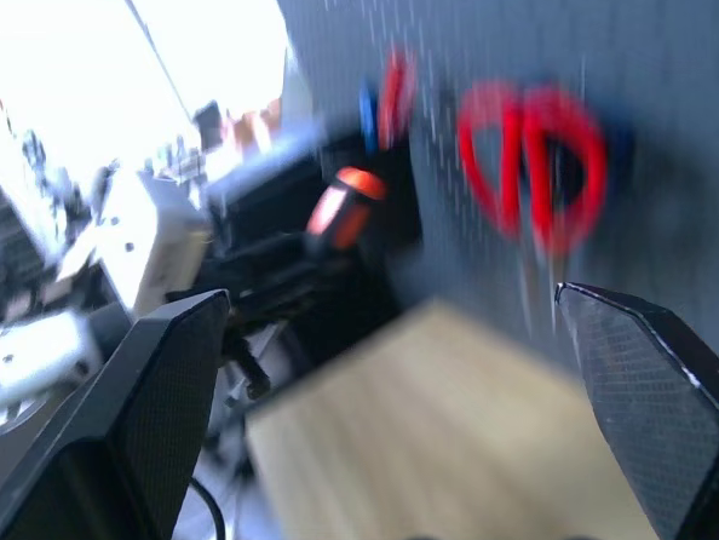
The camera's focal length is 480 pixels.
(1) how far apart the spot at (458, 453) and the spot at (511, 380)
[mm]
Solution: 91
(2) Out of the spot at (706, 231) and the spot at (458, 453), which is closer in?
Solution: spot at (706, 231)
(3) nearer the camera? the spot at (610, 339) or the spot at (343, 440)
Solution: spot at (610, 339)
